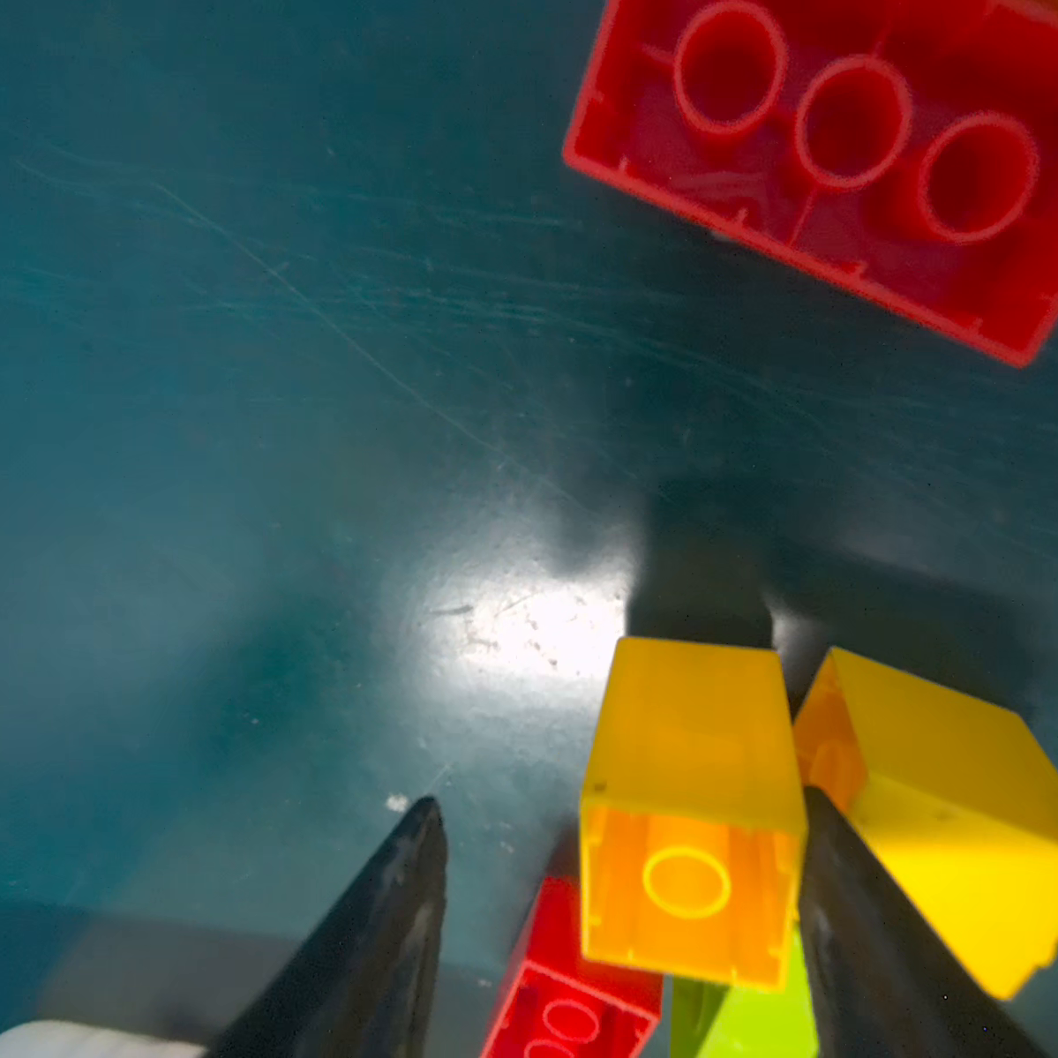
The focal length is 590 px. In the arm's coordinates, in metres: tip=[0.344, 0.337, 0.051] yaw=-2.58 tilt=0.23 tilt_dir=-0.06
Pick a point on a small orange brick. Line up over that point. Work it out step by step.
Small orange brick: at (688, 824)
Spot straight below the gripper: (600, 825)
Offset right in the picture: about 0.014 m
Offset up in the picture: about 0.008 m
Picture right, in the arm's axes = (cos(yaw), sin(yaw)) = (cos(-2.58), sin(-2.58)) = (-0.846, -0.533)
Picture up, in the arm's axes = (-sin(yaw), cos(yaw)) = (0.533, -0.846)
Move = offset right * picture right + offset up * picture up = 0.014 * (-0.846, -0.533) + 0.008 * (0.533, -0.846) = (-0.008, -0.014) m
Target = tip + move = (0.344, 0.337) + (-0.008, -0.014) = (0.336, 0.323) m
Length of the move = sqrt((-0.008)^2 + (-0.014)^2) = 0.016 m
Already lined up (within 0.02 m)? 0.016 < 0.02, so yes
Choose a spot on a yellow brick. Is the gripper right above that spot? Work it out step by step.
Yellow brick: at (957, 824)
Spot straight below the gripper: (600, 825)
Offset right in the picture: about 0.053 m
Offset up in the picture: about 0.005 m
Picture right, in the arm's axes = (cos(yaw), sin(yaw)) = (cos(-2.58), sin(-2.58)) = (-0.846, -0.533)
Picture up, in the arm's axes = (-sin(yaw), cos(yaw)) = (0.533, -0.846)
Move = offset right * picture right + offset up * picture up = 0.053 * (-0.846, -0.533) + 0.005 * (0.533, -0.846) = (-0.042, -0.032) m
Target = tip + move = (0.344, 0.337) + (-0.042, -0.032) = (0.302, 0.305) m
Length of the move = sqrt((-0.042)^2 + (-0.032)^2) = 0.053 m
Lined up (within 0.02 m)? 0.053 >= 0.02, so no
